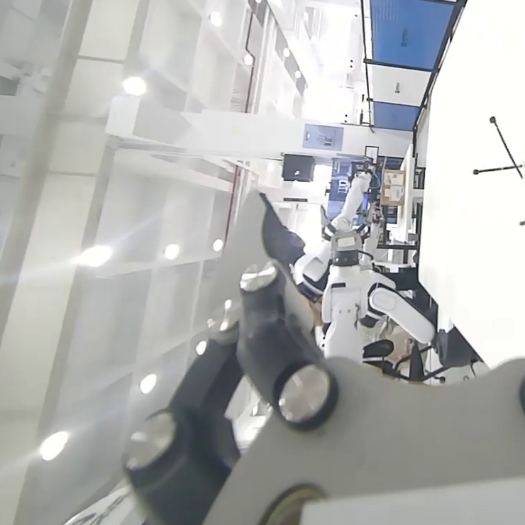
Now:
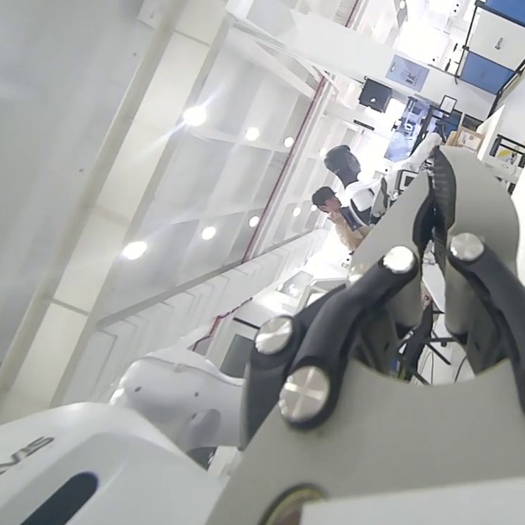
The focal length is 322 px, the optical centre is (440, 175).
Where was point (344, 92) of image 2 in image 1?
[264, 174]
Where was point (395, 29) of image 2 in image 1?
[298, 98]
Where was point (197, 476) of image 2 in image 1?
hidden
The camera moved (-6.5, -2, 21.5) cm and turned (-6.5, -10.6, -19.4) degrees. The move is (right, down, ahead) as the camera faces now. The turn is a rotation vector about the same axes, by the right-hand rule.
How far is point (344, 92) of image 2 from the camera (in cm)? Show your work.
In image 1: (264, 174)
Lens distortion: small
Without the rotation = (264, 174) rotated by (6.5, 10.6, 19.4) degrees = (347, 94)
Parallax in x = 347 - 344 = 3 px, too small to triangulate
Estimated depth ~ 637.9 cm
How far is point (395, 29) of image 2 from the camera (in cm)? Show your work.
In image 1: (298, 98)
Lens distortion: small
Without the rotation = (298, 98) rotated by (6.5, 10.6, 19.4) degrees = (398, 31)
Parallax in x = 398 - 395 = 3 px, too small to triangulate
Estimated depth ~ 649.5 cm
